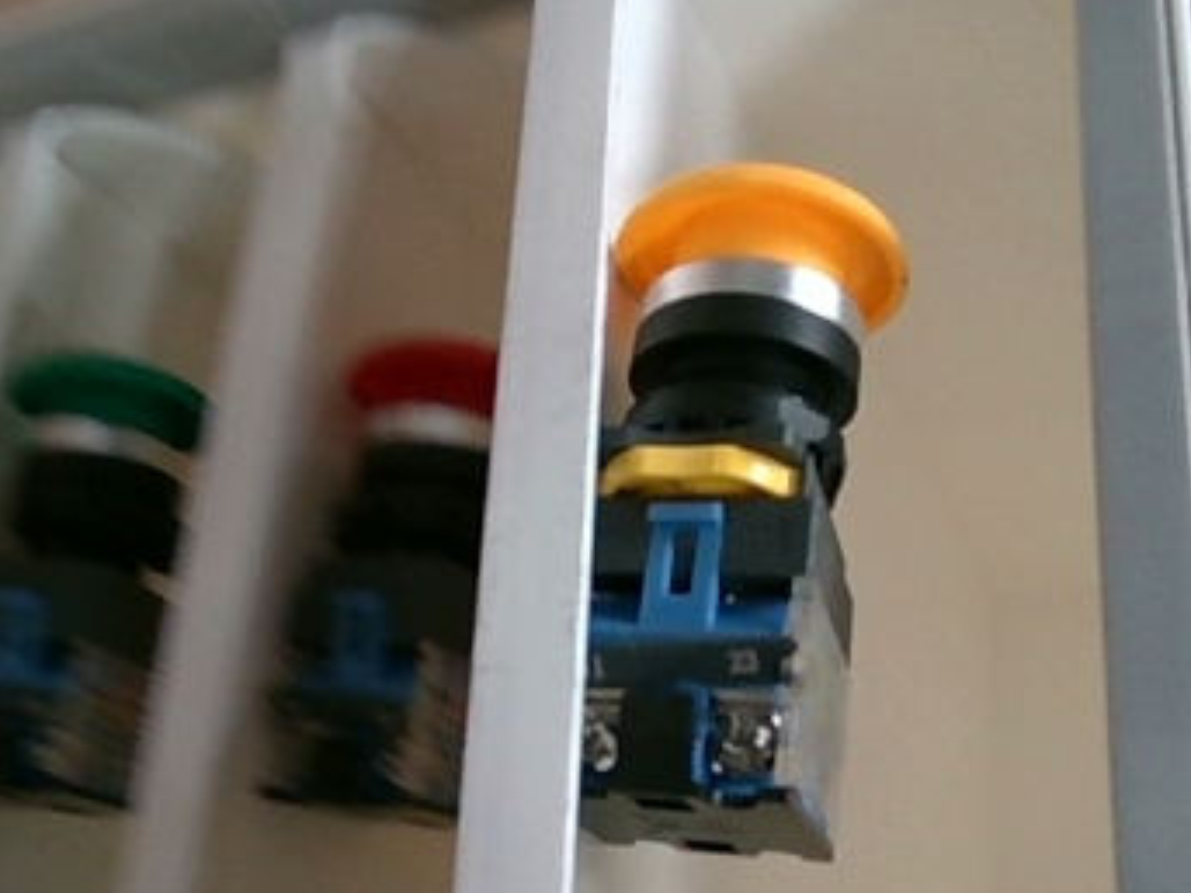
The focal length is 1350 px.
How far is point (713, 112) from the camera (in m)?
0.220
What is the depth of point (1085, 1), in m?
0.164
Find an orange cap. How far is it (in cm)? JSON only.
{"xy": [783, 213], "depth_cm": 17.1}
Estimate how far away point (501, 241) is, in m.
0.263
